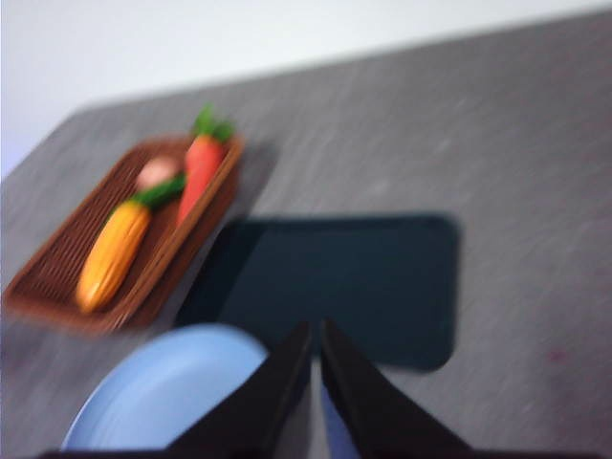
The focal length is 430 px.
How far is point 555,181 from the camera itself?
0.404 m

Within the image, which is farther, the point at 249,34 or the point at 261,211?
the point at 249,34

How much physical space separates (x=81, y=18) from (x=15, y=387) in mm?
642

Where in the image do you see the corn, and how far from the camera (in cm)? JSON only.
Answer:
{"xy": [113, 252], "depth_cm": 48.1}

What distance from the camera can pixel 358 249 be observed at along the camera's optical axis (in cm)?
42.2

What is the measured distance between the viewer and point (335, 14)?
65.9 centimetres

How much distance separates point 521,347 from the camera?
0.315m

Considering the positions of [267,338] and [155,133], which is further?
[155,133]

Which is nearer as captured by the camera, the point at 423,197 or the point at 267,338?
the point at 267,338

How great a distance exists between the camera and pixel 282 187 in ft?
1.743

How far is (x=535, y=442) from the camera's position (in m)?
0.274

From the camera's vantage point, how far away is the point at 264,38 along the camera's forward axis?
72.0 cm

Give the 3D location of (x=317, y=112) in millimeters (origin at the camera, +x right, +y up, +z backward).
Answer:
(6, 169, -627)

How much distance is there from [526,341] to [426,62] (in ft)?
1.456

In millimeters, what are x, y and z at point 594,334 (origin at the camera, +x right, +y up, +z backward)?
(198, -75, -305)

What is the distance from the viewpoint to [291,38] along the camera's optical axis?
27.88 inches

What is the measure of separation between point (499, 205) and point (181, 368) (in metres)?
0.329

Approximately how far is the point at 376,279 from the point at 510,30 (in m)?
0.447
